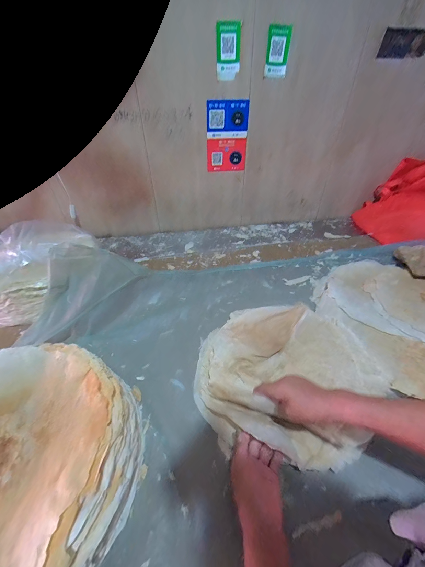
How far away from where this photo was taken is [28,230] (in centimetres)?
79.9

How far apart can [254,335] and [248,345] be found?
0.03 metres

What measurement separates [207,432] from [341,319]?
0.43 m

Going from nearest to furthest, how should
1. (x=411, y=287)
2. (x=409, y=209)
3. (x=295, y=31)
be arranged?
(x=411, y=287) < (x=295, y=31) < (x=409, y=209)

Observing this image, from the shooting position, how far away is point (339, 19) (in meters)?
0.76

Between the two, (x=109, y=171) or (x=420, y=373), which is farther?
(x=109, y=171)

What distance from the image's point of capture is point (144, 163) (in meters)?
0.95

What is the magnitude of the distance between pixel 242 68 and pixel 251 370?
1.00 m

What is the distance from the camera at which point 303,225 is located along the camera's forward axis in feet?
3.93

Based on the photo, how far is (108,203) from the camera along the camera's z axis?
3.434ft

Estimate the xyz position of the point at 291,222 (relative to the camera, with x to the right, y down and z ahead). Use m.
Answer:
(0.401, -0.311, 1.193)

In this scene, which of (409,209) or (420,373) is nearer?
(420,373)

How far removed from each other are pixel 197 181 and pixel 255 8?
0.55 metres

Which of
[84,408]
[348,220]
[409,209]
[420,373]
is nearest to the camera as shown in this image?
[84,408]

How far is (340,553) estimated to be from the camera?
32.9 centimetres

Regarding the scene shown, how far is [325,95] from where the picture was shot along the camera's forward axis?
3.293 ft

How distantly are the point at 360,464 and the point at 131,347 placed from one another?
522 millimetres

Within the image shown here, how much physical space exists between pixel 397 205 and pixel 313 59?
28.52 inches

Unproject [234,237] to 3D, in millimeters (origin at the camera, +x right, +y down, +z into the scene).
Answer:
(106, -217, 1101)

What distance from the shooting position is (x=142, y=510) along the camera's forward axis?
1.195 ft

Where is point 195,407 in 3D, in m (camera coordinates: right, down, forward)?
(-0.035, 0.255, 0.482)

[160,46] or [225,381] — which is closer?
[225,381]

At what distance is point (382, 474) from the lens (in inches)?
15.26
